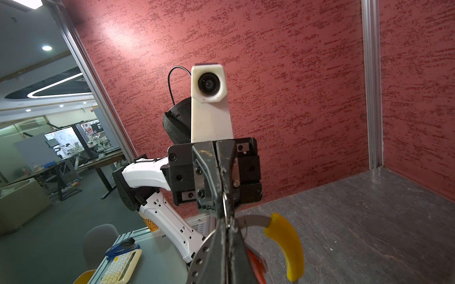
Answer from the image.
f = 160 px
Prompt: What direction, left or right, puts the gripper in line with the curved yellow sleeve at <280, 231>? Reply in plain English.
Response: The curved yellow sleeve at <280, 231> is positioned to the gripper's right.

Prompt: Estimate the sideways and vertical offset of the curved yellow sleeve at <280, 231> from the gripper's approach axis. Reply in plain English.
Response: The alignment correction needed for the curved yellow sleeve at <280, 231> in the tool frame is 4.2 centimeters right and 2.4 centimeters down.

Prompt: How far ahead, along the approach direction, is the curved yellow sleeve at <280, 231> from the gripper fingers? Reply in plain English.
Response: The forward offset of the curved yellow sleeve at <280, 231> from the gripper's fingertips along the approach axis is 1.5 centimeters.

